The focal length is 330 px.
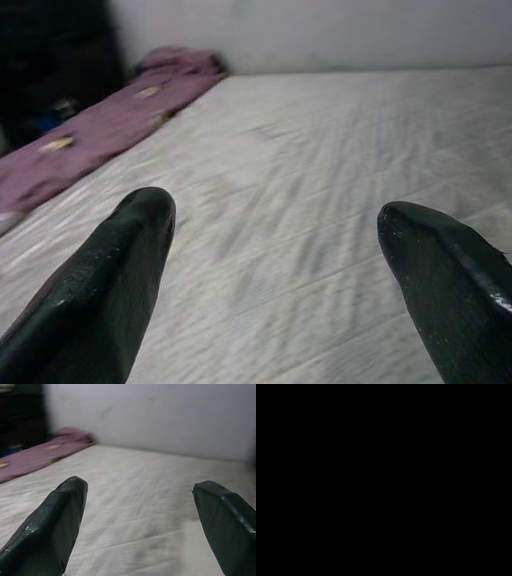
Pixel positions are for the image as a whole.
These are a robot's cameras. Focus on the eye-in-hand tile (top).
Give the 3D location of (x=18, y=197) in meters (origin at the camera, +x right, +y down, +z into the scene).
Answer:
(-0.565, 0.012, 0.769)

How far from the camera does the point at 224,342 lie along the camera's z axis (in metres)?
0.424

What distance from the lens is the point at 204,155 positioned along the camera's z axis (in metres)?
0.867

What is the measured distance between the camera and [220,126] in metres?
1.001

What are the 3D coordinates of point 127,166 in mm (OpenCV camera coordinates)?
(-354, -69, 885)

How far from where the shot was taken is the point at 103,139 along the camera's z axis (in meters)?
1.001

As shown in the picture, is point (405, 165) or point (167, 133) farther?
point (167, 133)

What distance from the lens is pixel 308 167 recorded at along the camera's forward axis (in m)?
0.738

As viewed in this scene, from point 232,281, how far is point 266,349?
0.124 metres

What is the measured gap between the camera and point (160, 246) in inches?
3.59

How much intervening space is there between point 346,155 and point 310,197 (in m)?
0.180

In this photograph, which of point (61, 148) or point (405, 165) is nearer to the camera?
point (405, 165)

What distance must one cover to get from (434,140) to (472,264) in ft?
2.634

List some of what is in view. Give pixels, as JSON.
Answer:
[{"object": "blanket", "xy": [96, 127]}]

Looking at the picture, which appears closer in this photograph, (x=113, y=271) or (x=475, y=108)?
(x=113, y=271)

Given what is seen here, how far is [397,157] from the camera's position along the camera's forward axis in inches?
28.39

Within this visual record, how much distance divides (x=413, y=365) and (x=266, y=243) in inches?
10.79

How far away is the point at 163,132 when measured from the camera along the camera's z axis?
103.8cm
